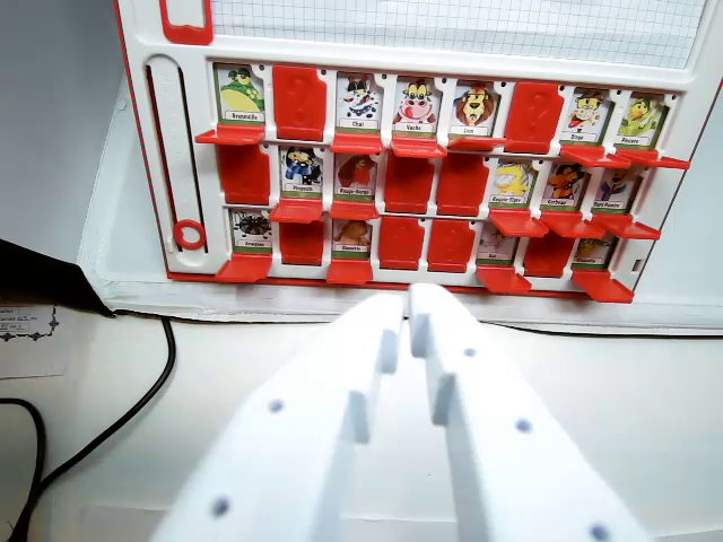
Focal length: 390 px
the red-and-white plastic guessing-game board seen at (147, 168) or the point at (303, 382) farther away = The red-and-white plastic guessing-game board seen at (147, 168).
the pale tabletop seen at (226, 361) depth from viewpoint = 26.2 centimeters.
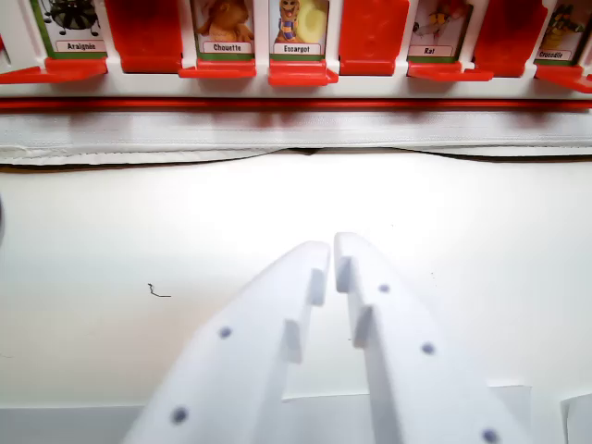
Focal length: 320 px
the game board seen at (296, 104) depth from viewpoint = 15.8 centimeters.
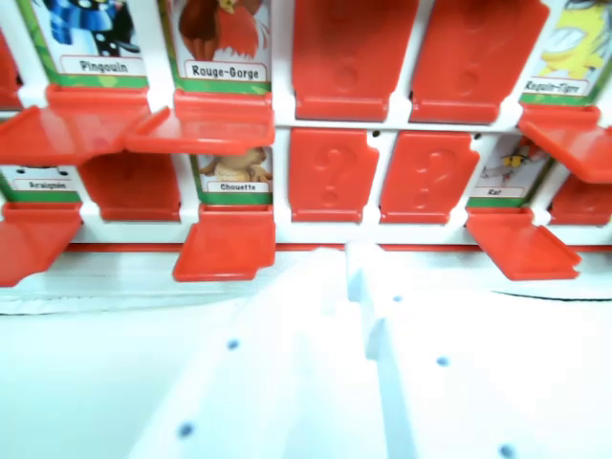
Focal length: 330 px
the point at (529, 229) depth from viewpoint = 12.2 centimeters.
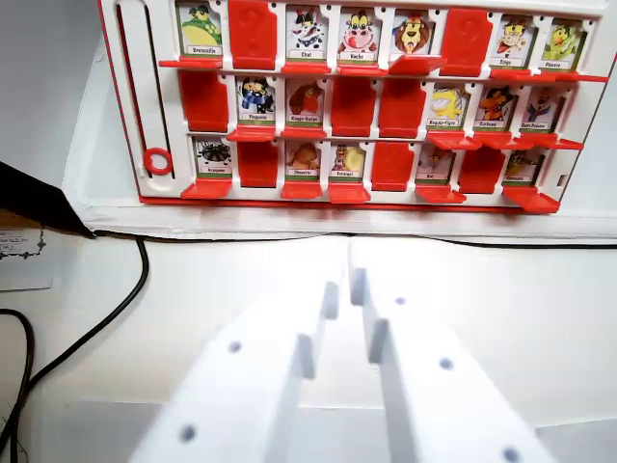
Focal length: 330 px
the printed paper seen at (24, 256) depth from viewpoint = 24.9 centimeters.
